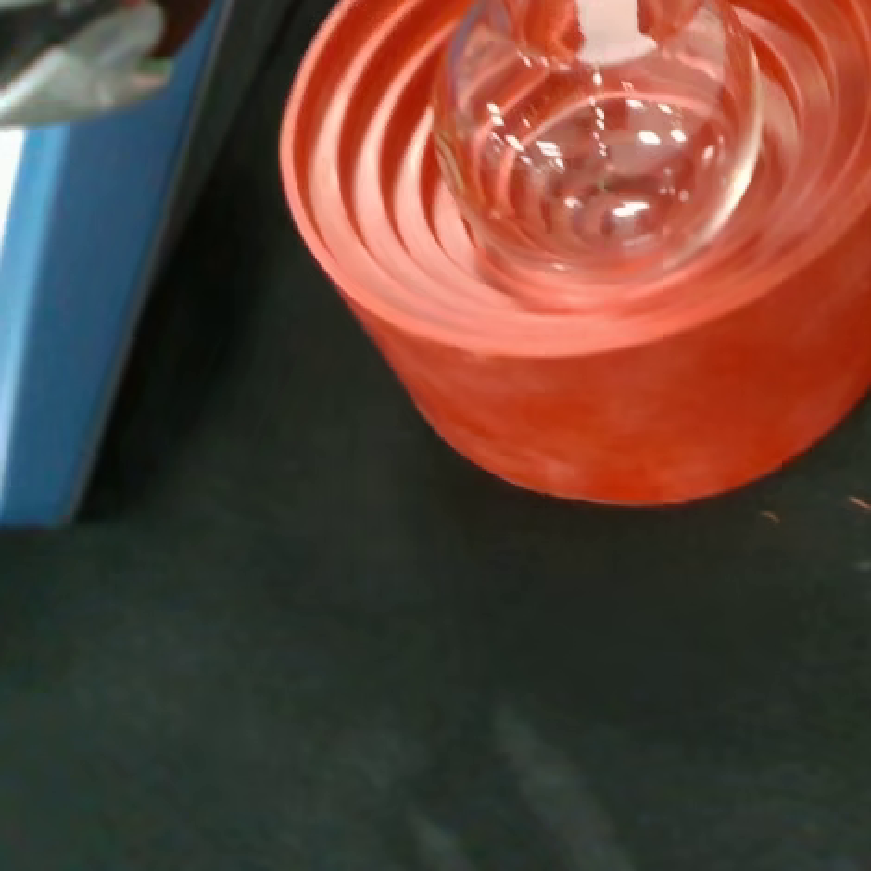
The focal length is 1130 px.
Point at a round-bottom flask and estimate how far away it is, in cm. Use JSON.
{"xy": [595, 139], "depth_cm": 16.3}
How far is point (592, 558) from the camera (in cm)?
18.0
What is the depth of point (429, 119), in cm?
18.4
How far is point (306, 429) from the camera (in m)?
0.20
